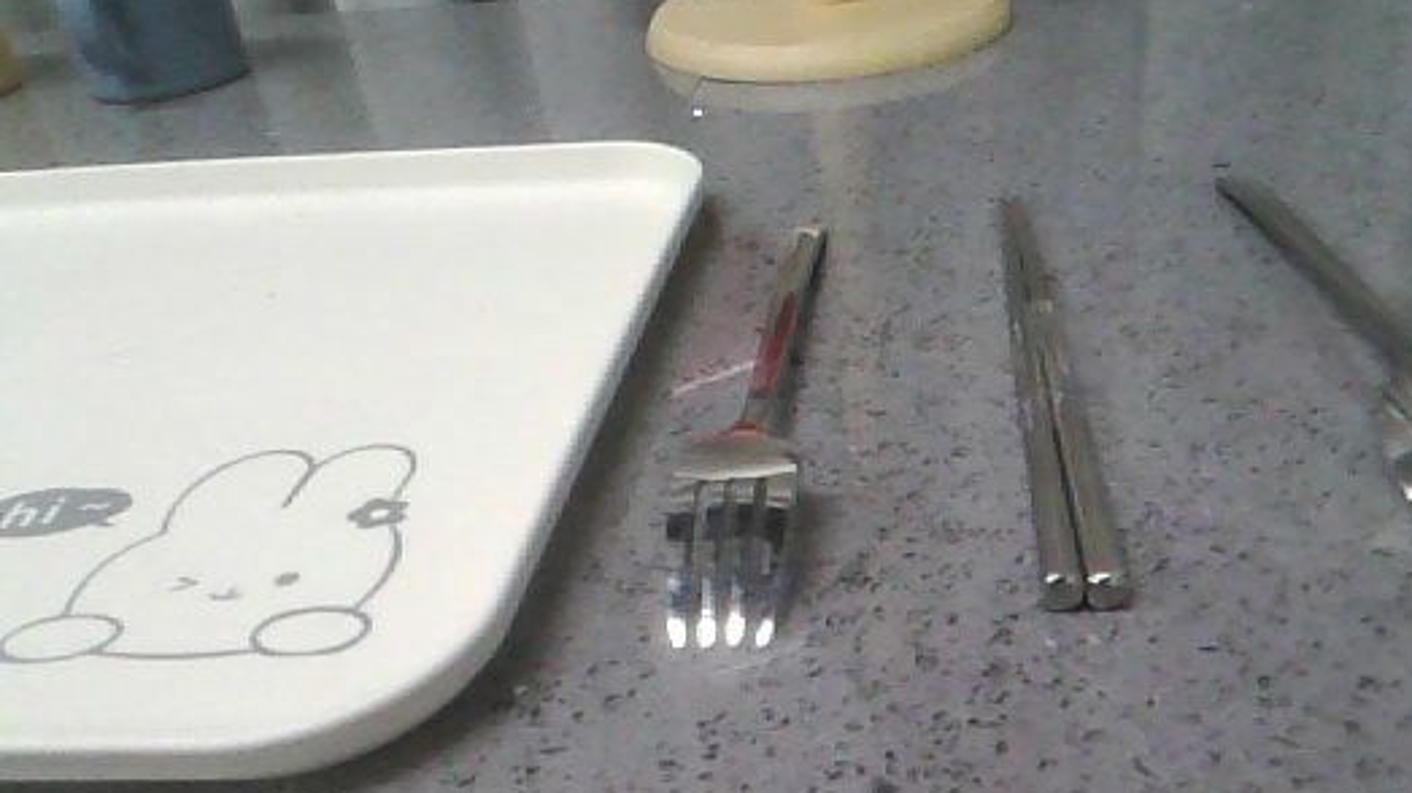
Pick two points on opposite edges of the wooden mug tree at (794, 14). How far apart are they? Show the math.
Actual size ~ 14.3 cm
Opposite edges: (653, 21), (1009, 4)
Apparent size = sqrt((1009 - 653)**2 + (21 - 4)**2) = 356 px
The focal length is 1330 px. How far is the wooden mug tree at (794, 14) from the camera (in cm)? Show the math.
Depth = focal length * actual size / apparent size = 1330 * 14.3 / 356 = 53.4 cm
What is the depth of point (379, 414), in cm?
29.8
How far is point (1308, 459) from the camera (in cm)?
25.8
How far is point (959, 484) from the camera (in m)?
0.260
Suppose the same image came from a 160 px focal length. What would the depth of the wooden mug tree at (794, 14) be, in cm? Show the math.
Depth = focal length * actual size / apparent size = 160 * 14.3 / 356 = 6.4 cm
